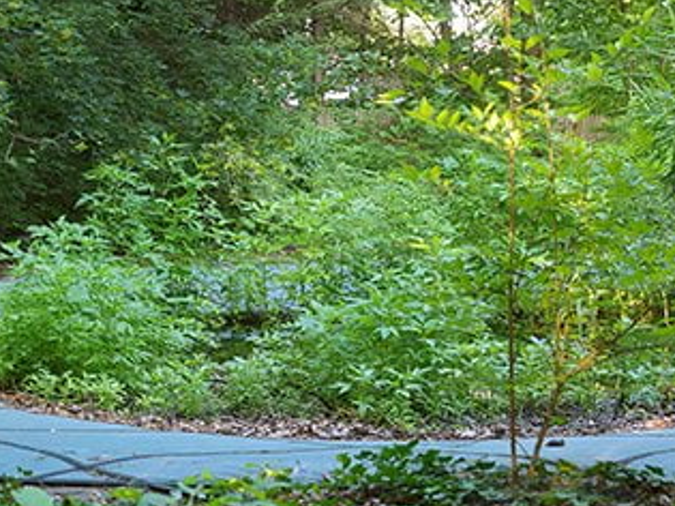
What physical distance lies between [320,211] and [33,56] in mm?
4192

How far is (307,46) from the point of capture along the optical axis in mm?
13404

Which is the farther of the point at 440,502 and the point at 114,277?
the point at 114,277

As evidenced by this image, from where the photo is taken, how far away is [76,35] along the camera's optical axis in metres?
10.5

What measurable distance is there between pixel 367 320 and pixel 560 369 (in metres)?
1.92

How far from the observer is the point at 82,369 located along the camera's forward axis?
18.0ft

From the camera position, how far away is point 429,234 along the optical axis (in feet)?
20.3

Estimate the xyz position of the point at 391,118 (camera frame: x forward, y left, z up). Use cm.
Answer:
(1328, -64, 155)

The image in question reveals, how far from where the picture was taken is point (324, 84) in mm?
13782

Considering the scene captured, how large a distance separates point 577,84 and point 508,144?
38 cm

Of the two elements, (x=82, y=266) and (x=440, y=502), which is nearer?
(x=440, y=502)

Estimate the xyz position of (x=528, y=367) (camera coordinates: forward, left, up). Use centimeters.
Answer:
(436, -76, -46)

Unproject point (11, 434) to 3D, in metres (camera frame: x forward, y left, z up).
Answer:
(4.00, 1.16, -0.65)

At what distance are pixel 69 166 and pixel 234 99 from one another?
6.69 ft

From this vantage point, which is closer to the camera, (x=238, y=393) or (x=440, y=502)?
(x=440, y=502)

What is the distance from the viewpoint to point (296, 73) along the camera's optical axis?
13283 millimetres

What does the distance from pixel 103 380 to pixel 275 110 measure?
309 inches

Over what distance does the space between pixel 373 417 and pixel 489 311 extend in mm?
962

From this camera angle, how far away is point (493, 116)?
3057 millimetres

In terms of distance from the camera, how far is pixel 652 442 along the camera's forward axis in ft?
12.7

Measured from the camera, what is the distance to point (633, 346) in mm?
3099
